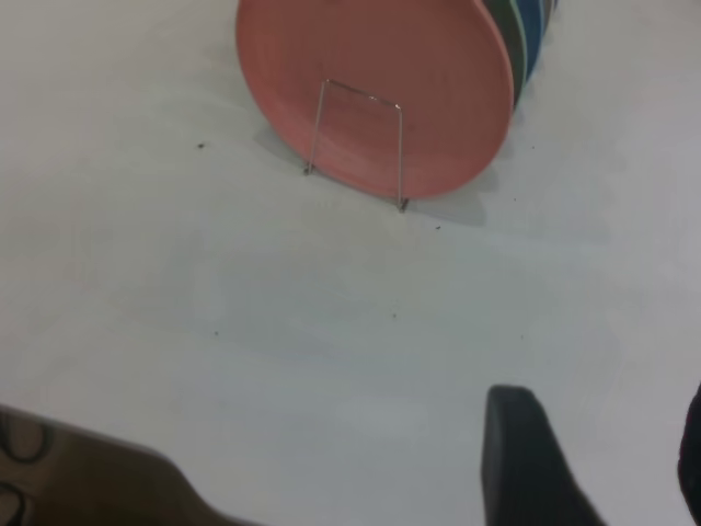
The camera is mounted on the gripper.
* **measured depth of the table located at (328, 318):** 0.468m.
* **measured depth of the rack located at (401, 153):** 0.502m.
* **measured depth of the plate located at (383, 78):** 0.474m.
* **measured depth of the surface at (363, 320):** 0.469m.
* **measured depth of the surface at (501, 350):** 0.461m.
